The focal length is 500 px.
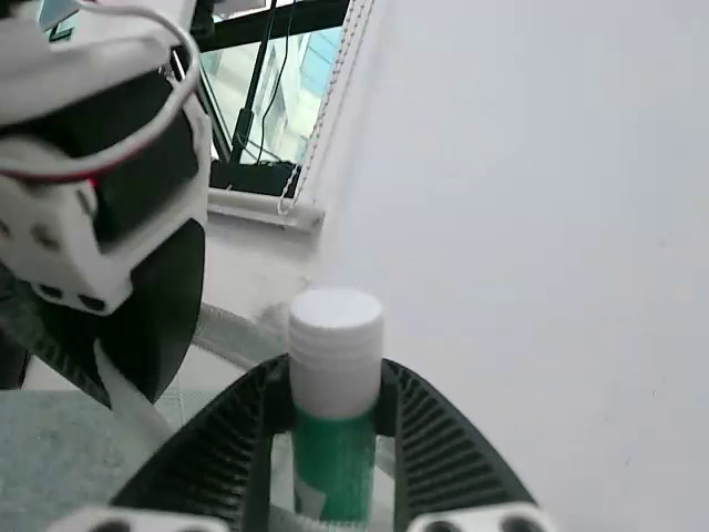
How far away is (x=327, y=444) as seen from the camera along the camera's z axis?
0.116 m

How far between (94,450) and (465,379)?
0.329 metres

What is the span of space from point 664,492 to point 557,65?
37.4 centimetres

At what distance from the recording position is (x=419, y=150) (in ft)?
1.788

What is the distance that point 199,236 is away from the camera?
116 millimetres

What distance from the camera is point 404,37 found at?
609 mm

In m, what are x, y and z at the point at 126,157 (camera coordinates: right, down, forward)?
(-0.043, -0.019, 0.090)

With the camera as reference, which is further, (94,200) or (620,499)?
(620,499)

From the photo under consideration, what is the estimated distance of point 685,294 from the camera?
36.5 centimetres

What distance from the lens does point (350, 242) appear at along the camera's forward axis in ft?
1.849

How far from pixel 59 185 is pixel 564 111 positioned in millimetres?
467

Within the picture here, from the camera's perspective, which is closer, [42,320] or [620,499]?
[42,320]

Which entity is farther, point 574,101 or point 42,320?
point 574,101

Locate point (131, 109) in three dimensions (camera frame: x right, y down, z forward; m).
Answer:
(-0.042, -0.029, 0.091)

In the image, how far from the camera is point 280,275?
0.613m

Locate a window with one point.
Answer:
(267, 78)

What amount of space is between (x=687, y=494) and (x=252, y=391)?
13.83 inches

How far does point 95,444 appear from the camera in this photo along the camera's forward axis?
44.5 cm
